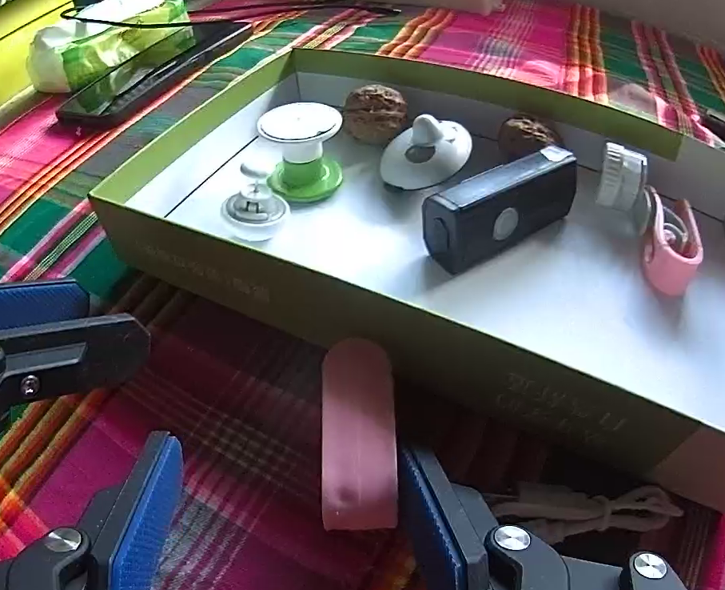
- Work out how far the point at x=419, y=532 is from the point at x=270, y=363.
(a) 2 inches
(b) 3 inches
- (b) 3 inches
- Give me the range from the camera to the point at x=462, y=364.
(a) 3 inches
(b) 5 inches
(c) 7 inches
(d) 11 inches
- (b) 5 inches
- Give the depth of the point at x=589, y=487 relative to the camera.
(a) 7 inches
(b) 5 inches
- (b) 5 inches
- How far does the point at x=246, y=430 lie from the point of view of this shot?
(a) 4 inches
(b) 5 inches
- (b) 5 inches
- please estimate depth for the point at x=217, y=301
(a) 28 inches
(b) 6 inches
(c) 3 inches
(d) 13 inches
- (b) 6 inches
